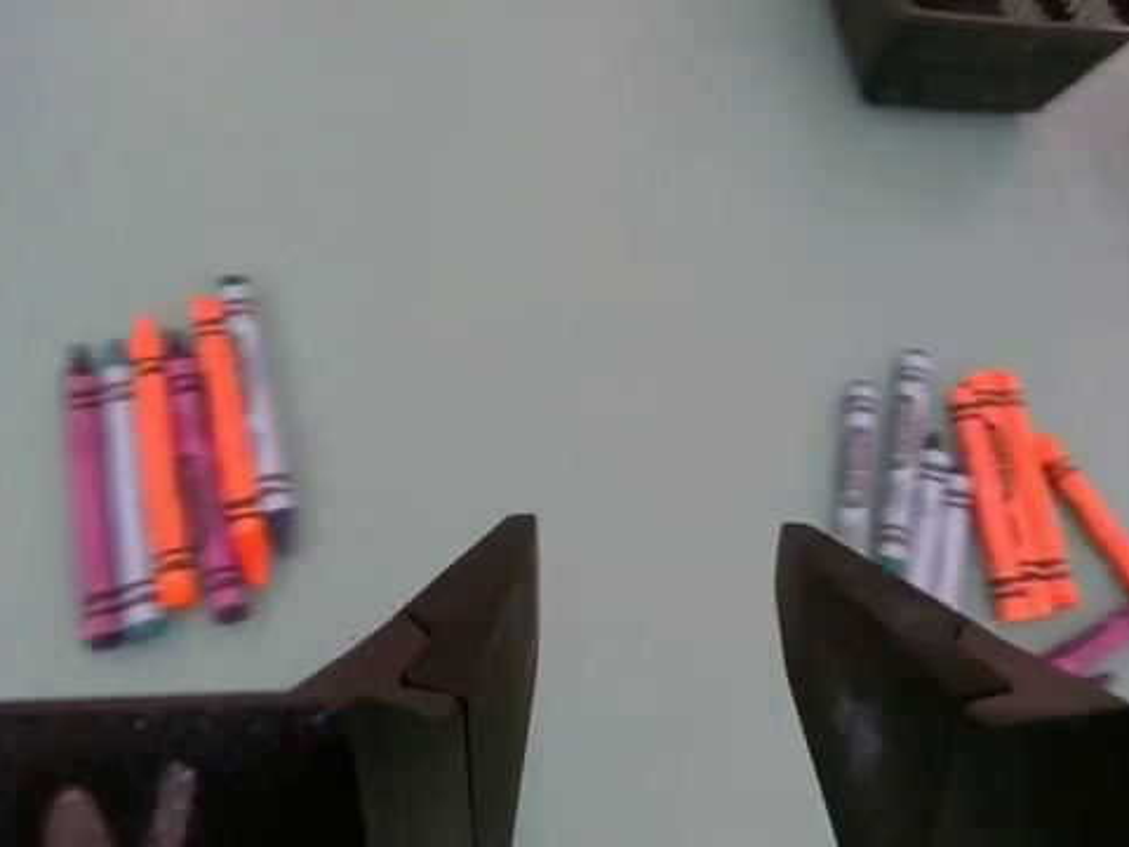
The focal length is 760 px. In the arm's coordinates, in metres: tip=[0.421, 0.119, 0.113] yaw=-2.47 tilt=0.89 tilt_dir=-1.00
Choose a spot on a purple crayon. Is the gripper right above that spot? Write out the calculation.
Purple crayon: pixel (229, 596)
Where the gripper would land: (582, 700)
Error right in the picture ≈ -0.095 m
Error up in the picture ≈ 0.022 m
Picture right, in the arm's axes = (cos(yaw), sin(yaw)) = (cos(-2.47), sin(-2.47)) = (-0.783, -0.622)
Picture up, in the arm's axes = (-sin(yaw), cos(yaw)) = (0.622, -0.783)
Move = error right · picture right + error up · picture up = -0.095 · (-0.783, -0.622) + 0.022 · (0.622, -0.783) = (0.088, 0.042) m
Goal = tip + move = (0.421, 0.119) + (0.088, 0.042) = (0.509, 0.161) m
Length of the move = √(0.088² + 0.042²) = 0.098 m
Lined up (within 0.02 m)? 0.098 ≥ 0.02, so no
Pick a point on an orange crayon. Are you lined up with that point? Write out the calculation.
Orange crayon: pixel (212, 342)
Where the gripper would land: (582, 700)
Error right in the picture ≈ -0.116 m
Error up in the picture ≈ 0.097 m
Picture right, in the arm's axes = (cos(yaw), sin(yaw)) = (cos(-2.47), sin(-2.47)) = (-0.783, -0.622)
Picture up, in the arm's axes = (-sin(yaw), cos(yaw)) = (0.622, -0.783)
Move = error right · picture right + error up · picture up = -0.116 · (-0.783, -0.622) + 0.097 · (0.622, -0.783) = (0.151, -0.004) m
Goal = tip + move = (0.421, 0.119) + (0.151, -0.004) = (0.572, 0.115) m
Length of the move = √(0.151² + (-0.004)²) = 0.151 m
Lined up (within 0.02 m)? 0.151 ≥ 0.02, so no
